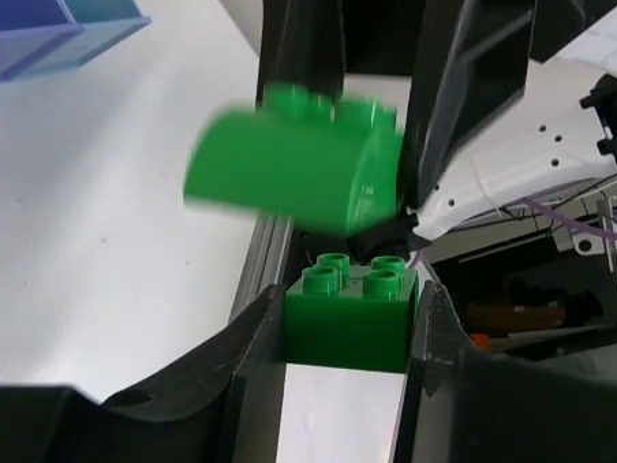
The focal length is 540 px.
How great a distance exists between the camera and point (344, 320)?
0.434 ft

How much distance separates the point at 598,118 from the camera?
452 millimetres

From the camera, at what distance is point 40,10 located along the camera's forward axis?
32.9cm

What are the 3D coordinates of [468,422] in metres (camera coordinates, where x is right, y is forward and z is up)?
(0.011, 0.037, -0.013)

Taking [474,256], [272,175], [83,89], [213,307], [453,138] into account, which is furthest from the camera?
[474,256]

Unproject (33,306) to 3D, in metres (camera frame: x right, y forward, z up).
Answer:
(-0.162, 0.324, -0.045)

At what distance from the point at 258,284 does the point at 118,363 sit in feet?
0.636

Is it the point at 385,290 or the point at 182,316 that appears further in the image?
the point at 182,316

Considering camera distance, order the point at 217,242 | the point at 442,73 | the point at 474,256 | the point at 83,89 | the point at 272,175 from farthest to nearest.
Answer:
the point at 474,256 > the point at 217,242 > the point at 83,89 > the point at 442,73 > the point at 272,175

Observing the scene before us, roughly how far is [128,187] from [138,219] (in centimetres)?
2.6

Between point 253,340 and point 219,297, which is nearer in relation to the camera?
point 253,340

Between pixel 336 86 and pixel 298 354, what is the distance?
0.087 meters

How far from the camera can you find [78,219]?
37.5cm

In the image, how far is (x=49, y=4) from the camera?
0.325m

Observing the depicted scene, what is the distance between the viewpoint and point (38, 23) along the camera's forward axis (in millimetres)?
332

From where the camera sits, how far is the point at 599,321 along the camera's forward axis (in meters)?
3.625

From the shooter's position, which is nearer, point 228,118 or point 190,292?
point 228,118

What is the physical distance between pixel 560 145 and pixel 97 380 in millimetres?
413

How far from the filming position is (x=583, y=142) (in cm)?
45.3

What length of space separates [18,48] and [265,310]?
26.8 cm

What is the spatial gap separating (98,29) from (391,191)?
29.5 cm

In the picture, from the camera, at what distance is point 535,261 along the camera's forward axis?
346.8 cm

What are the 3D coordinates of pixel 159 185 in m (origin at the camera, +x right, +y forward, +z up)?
(-0.125, 0.459, 0.039)
